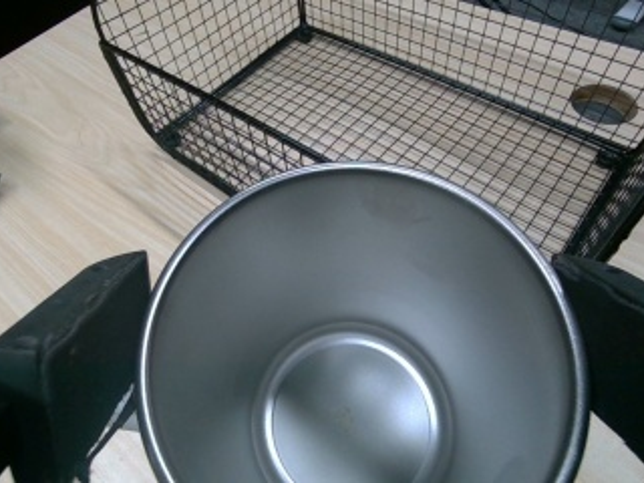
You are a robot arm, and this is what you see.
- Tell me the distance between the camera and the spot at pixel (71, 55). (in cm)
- Approx. 46cm
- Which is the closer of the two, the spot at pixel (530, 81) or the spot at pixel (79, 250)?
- The spot at pixel (79, 250)
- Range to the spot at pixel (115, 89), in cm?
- Approx. 42cm
